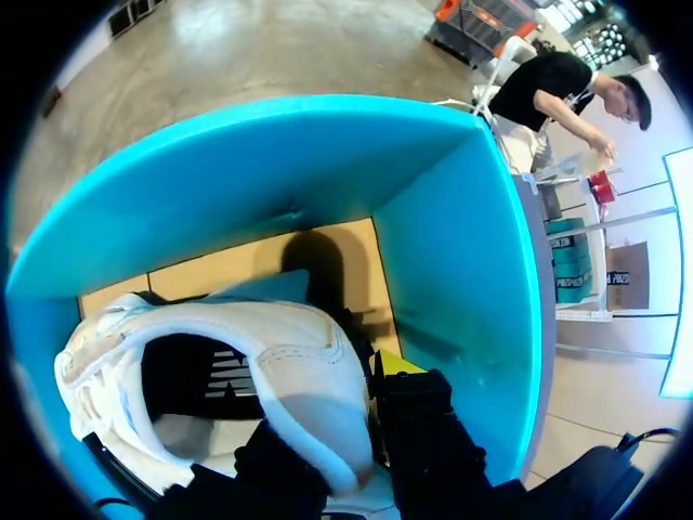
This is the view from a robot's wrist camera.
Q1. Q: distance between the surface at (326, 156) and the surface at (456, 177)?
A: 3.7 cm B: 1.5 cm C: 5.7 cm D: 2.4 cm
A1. C

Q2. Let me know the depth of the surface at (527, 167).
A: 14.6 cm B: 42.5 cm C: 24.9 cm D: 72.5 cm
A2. D

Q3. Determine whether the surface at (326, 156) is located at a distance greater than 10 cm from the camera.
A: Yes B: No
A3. B

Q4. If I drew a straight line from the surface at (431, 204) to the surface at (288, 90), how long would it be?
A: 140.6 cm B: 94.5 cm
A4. A

